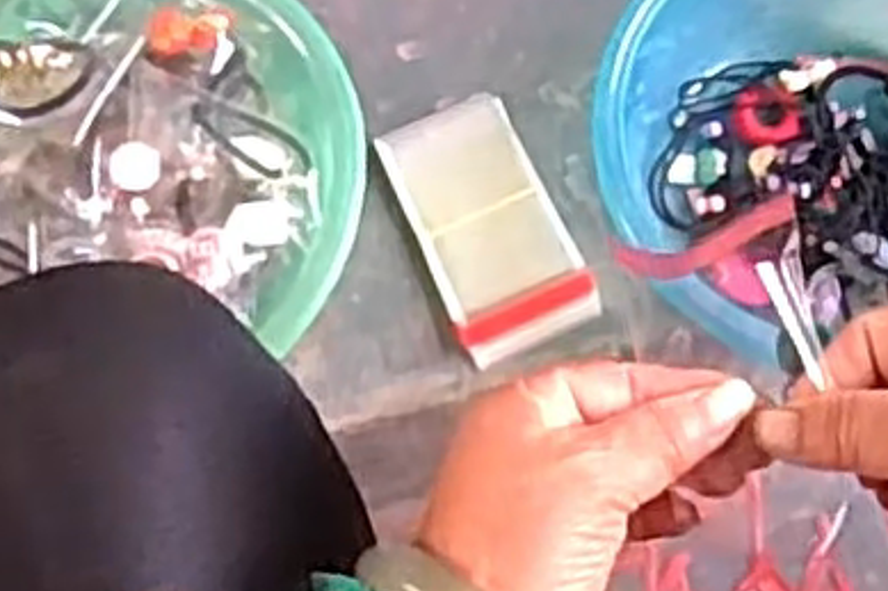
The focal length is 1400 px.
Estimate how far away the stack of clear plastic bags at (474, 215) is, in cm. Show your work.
Endpoints: (434, 112), (542, 344)
Physical size ≈ 12.2 cm
Size in the image = sqrt((542 - 434)^2 + (344 - 112)^2) = 256 px
Distance = focal length * physical size / size in the image = 1400 * 12.2 / 256 = 66.7 cm
